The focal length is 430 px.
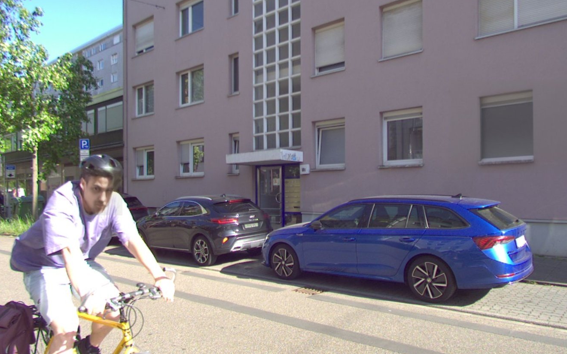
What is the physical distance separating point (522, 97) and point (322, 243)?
5.77 metres

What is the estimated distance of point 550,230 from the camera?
8.85 m

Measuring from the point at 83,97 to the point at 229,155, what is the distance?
358 inches

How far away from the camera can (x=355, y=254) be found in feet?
22.2

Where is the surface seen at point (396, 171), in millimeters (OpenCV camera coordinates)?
(2896, -133, 11095)

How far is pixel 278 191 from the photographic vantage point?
15550 mm

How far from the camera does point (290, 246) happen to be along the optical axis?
305 inches

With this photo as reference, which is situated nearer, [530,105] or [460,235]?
[460,235]

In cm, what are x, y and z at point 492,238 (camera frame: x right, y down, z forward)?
(269, 77, 558)

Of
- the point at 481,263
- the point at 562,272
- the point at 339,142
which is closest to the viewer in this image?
the point at 481,263

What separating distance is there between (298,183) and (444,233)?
7.73 metres

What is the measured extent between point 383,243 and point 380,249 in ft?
0.33

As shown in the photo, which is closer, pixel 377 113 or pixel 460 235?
pixel 460 235

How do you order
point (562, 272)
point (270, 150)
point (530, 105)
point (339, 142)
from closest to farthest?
point (562, 272)
point (530, 105)
point (339, 142)
point (270, 150)

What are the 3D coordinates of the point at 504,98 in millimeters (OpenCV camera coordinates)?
(4893, -1694, 9661)

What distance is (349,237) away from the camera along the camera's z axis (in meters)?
6.84

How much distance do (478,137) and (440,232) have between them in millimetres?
4684

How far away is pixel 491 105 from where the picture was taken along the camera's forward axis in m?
9.88

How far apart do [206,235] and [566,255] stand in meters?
7.36

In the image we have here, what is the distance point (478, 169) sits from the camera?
9782 mm

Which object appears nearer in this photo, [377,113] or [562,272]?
[562,272]

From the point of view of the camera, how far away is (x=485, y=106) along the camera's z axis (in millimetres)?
9971

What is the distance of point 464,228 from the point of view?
5914mm
